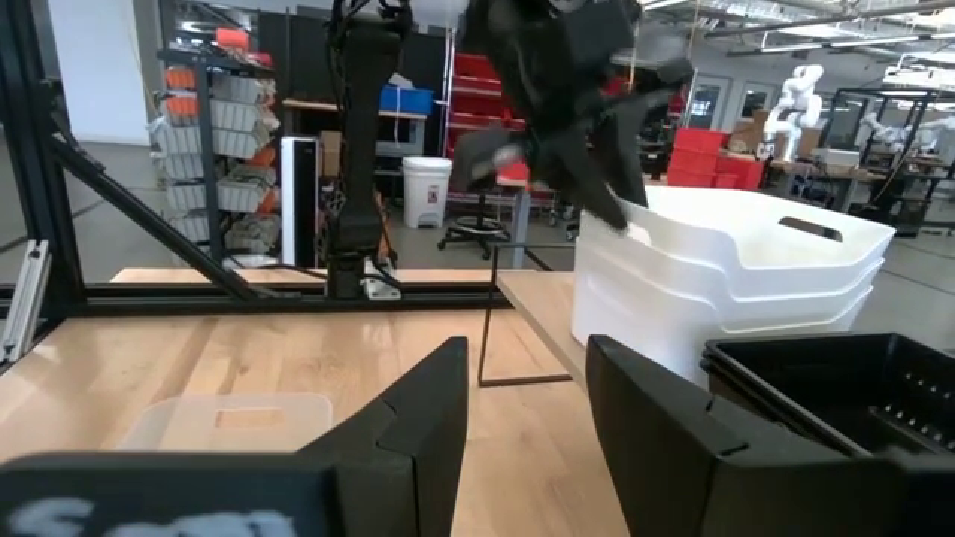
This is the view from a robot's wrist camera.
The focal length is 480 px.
Query: Give the horizontal offset in the image from the fingertips to the top white basket seen at x=724, y=237. A rough figure will do. Reply in plain English.
Result: The arm's lateral step to align the jaws with the top white basket seen at x=724, y=237 is 5 in to the right.
Query: How far should the hand move laterally to line up with the black basket seen at x=854, y=388? A rough figure will do. Reply in plain English.
Result: Lining my fingers up with the black basket seen at x=854, y=388 takes a sideways move of 9 in to the right.
Query: Work out how far the top white basket seen at x=724, y=237 is from the camera's viewpoint. A rough figure will do. Reply in plain English.
Result: The distance between the lens and the top white basket seen at x=724, y=237 is 11 in.
Query: How much reach is still needed along the approach axis to get level with the black basket seen at x=854, y=388? A rough figure will do. Reply in plain English.
Result: Depth-wise, along the approach, the black basket seen at x=854, y=388 lies in front of the fingers by 7 in.
Query: how far is the black basket seen at x=854, y=388 off the gripper line vertically in the hand cam
A rough figure will do. Reply in plain English.
Result: In the eye-in-hand camera, the up/down gap between the gripper's aim and the black basket seen at x=854, y=388 is 5 in down.
